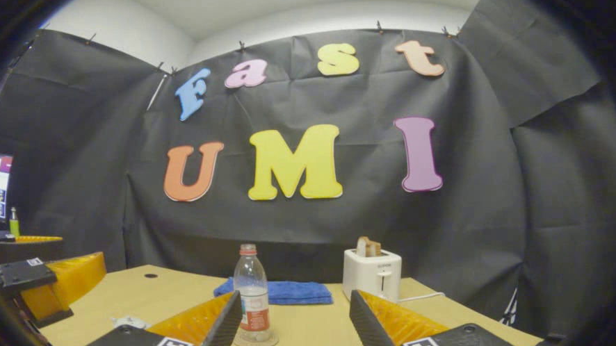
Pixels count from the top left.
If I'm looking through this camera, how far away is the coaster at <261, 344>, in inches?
11.7 inches

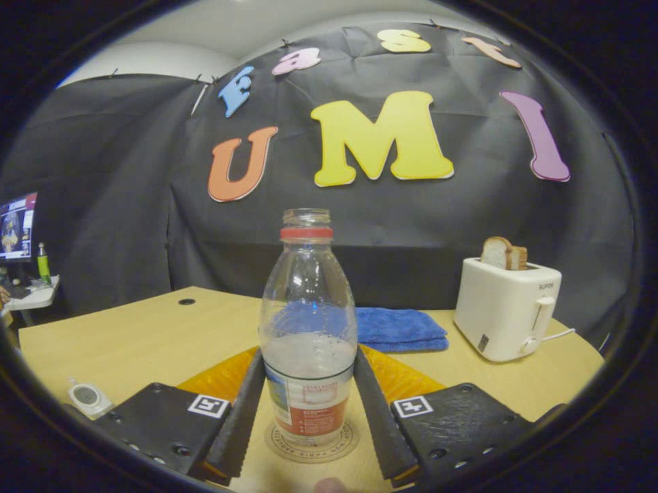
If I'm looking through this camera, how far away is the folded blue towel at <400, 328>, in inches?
15.0 inches

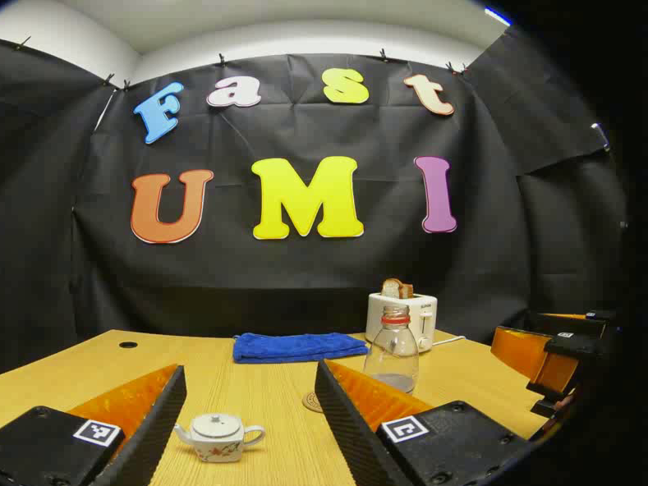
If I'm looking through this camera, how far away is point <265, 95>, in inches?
34.8 inches

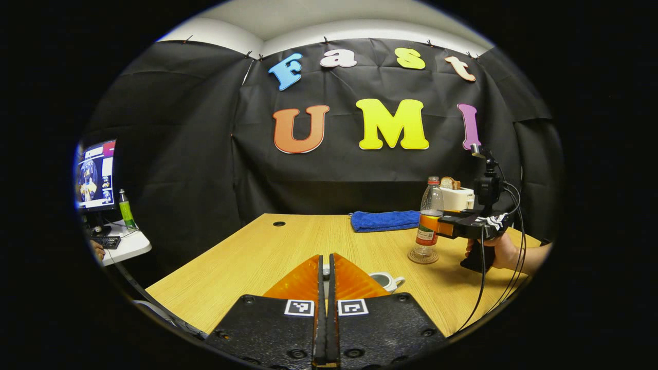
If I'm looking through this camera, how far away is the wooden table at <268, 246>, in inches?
17.8 inches

